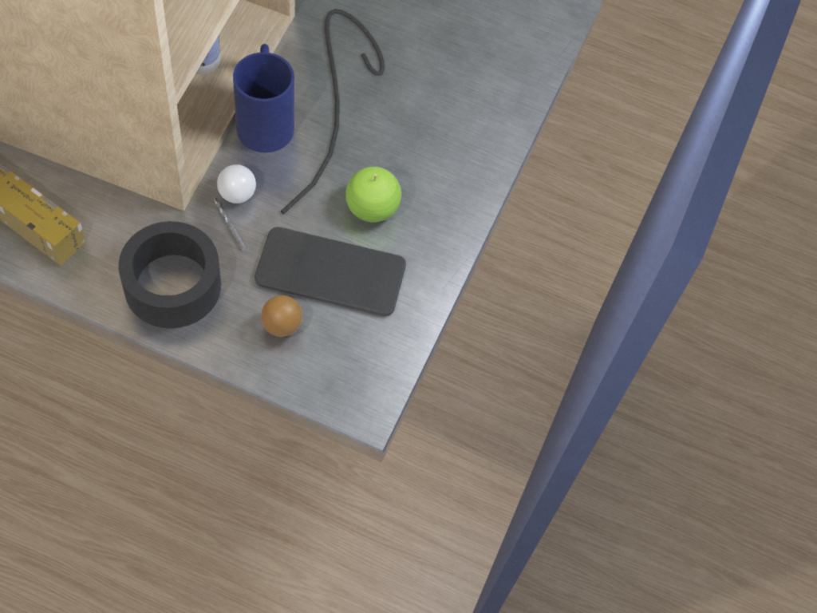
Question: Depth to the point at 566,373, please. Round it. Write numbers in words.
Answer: two hundred twenty-one centimetres

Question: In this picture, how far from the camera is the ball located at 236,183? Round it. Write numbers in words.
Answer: one hundred thirty-eight centimetres

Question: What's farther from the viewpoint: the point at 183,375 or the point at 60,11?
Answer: the point at 183,375

